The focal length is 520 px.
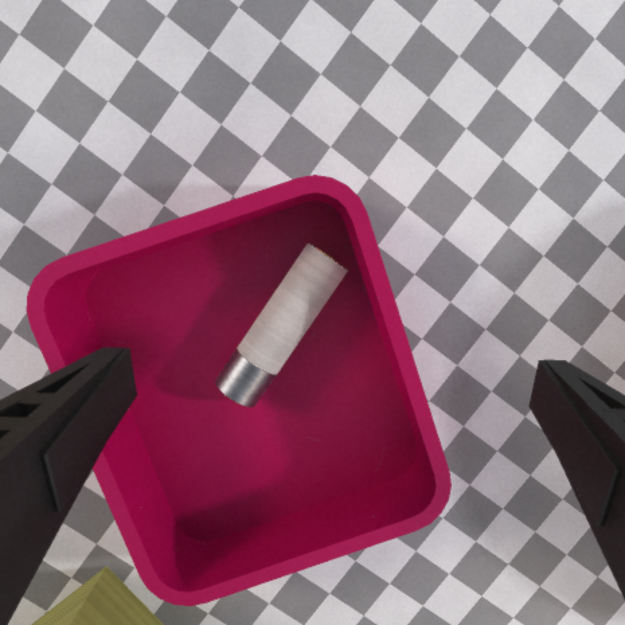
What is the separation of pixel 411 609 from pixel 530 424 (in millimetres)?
77

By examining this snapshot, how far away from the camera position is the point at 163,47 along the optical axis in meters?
0.155

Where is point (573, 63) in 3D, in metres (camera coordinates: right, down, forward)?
(0.079, -0.076, 0.156)

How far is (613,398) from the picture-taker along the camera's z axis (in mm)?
89

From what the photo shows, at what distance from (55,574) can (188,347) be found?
0.090 m

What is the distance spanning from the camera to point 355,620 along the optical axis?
7.08 inches

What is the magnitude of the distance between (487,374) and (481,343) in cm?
1.1

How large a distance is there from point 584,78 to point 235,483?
0.167m

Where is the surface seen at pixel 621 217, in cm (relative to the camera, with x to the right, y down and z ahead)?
(9.9, -3.0, 16.2)

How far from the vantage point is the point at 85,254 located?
134 millimetres

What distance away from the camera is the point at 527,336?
167mm

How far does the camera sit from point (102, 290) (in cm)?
16.1

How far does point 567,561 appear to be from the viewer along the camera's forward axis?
178 millimetres

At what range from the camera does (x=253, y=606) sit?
0.179m
